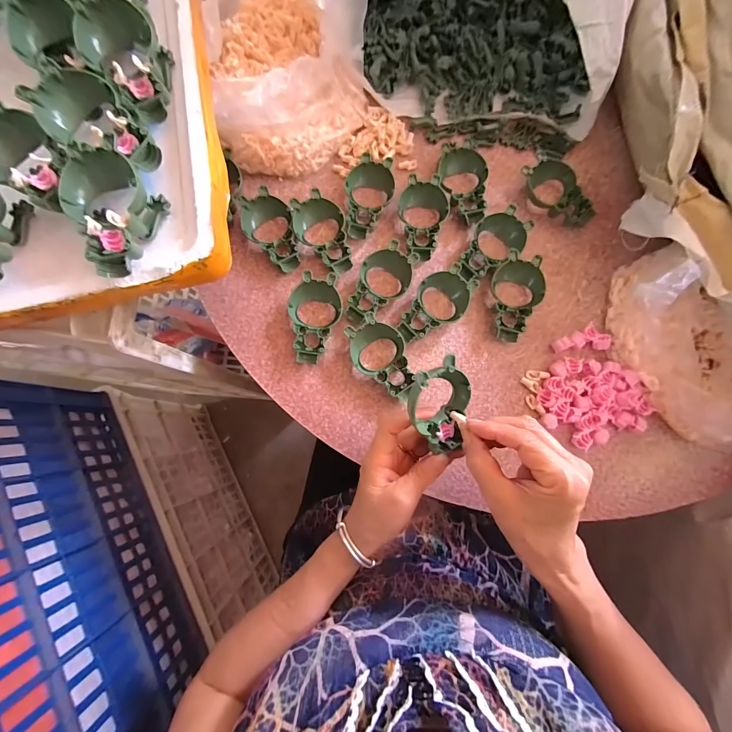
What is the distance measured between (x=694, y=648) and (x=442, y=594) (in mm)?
307

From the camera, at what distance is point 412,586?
31.8 cm

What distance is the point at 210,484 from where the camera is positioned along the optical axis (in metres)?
0.957

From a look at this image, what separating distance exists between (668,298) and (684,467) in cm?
21.0

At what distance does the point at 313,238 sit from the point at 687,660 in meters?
0.645

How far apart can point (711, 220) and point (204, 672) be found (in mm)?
681

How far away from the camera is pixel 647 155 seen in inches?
15.06

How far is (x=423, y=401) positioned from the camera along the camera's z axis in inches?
15.05

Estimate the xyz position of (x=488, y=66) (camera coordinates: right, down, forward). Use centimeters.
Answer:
(16.0, -39.3, 43.4)

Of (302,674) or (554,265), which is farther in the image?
(554,265)

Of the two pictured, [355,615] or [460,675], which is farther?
[355,615]

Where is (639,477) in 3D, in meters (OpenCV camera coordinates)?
(0.307, 0.125, 0.371)

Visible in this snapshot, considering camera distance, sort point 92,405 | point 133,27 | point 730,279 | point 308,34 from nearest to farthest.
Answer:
point 133,27 → point 730,279 → point 308,34 → point 92,405

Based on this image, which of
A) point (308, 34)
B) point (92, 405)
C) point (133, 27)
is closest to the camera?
point (133, 27)

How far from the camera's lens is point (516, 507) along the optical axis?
0.247 metres

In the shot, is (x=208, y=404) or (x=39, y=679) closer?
(x=39, y=679)

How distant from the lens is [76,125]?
0.275m

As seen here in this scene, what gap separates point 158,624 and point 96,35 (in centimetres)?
79.0

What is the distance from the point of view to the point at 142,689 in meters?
0.482

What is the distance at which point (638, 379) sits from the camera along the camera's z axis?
0.366 metres

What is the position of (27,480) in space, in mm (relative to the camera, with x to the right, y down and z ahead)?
(-492, 166, 481)

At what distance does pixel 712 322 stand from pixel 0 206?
0.703 metres

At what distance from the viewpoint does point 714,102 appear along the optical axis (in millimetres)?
353
